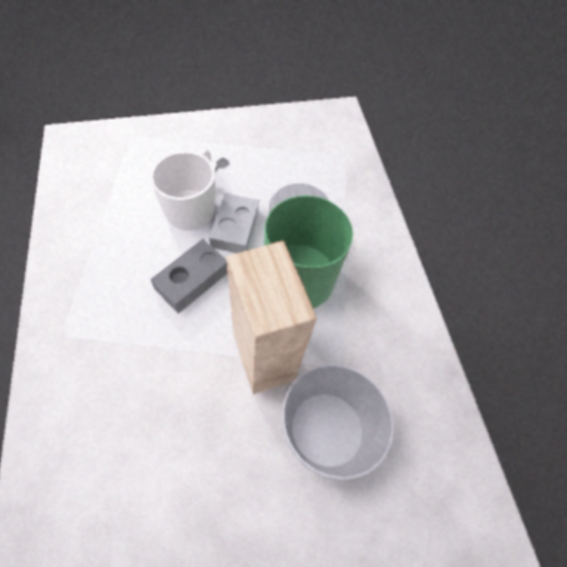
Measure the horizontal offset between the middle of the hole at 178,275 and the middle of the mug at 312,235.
About 152 mm.
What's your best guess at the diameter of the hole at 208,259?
About 21 mm.
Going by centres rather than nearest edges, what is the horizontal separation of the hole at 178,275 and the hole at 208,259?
About 42 mm.
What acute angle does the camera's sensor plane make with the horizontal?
About 29 deg.
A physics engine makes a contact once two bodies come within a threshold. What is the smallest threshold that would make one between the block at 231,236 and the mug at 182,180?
About 8 mm.
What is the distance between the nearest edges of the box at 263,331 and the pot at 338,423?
About 9 mm.
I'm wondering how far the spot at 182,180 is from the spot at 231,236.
About 121 mm.
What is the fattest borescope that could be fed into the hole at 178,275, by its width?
About 25 mm.
